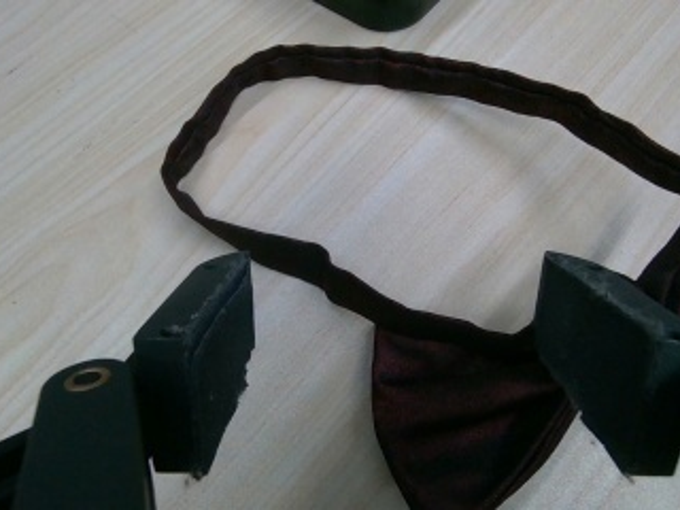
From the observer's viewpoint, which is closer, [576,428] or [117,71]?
[576,428]

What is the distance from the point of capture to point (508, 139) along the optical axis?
16.4 centimetres

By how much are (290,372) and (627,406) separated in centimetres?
9.3

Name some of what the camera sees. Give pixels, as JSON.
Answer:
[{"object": "bow tie", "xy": [455, 404]}]

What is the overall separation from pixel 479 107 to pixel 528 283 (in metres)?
0.07

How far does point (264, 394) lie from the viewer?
138 mm

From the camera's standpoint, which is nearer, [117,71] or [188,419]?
[188,419]

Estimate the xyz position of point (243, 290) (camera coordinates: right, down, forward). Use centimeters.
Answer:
(-1.9, 0.7, 9.0)

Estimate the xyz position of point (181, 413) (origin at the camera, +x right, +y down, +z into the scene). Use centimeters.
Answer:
(-2.3, 2.3, 6.8)

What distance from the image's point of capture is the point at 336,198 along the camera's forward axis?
16.1 centimetres

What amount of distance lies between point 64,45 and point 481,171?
183 millimetres

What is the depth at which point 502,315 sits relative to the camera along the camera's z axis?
0.461 feet

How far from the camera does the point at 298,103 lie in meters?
0.18

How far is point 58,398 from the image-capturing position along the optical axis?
6.2 centimetres

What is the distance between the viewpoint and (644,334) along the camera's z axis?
0.215 feet

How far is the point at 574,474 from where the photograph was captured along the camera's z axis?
12.1 cm

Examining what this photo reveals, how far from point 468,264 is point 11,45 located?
8.42 inches

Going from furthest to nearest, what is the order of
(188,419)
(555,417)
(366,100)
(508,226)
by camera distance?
(366,100)
(508,226)
(555,417)
(188,419)
